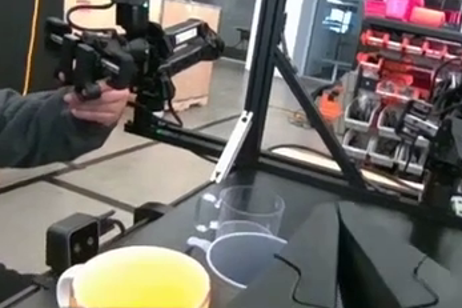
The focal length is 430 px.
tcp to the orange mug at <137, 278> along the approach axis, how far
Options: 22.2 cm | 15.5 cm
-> 15.5 cm
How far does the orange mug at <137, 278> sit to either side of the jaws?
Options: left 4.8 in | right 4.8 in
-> left 4.8 in
